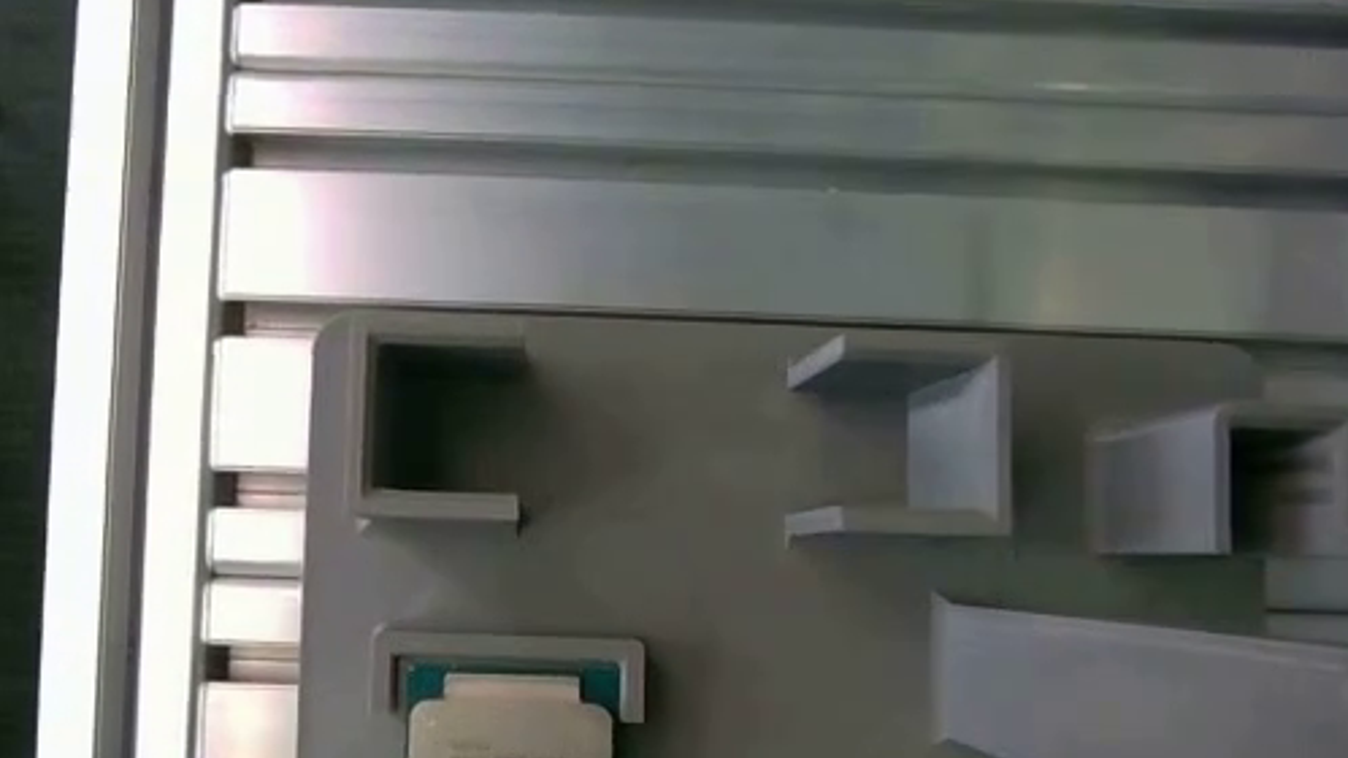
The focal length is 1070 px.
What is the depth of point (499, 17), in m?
0.252
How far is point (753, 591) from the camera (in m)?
0.240
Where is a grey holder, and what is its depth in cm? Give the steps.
Pixel: (1173, 477)
Opposite edges: (1226, 404), (1226, 553)
Size in pixels = 553 − 404 = 149 px
Real size ≈ 2.9 cm
Distance from the camera = focal length × real size / size in pixels = 1070 × 2.9 / 149 = 20.8 cm
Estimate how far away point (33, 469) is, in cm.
109.3
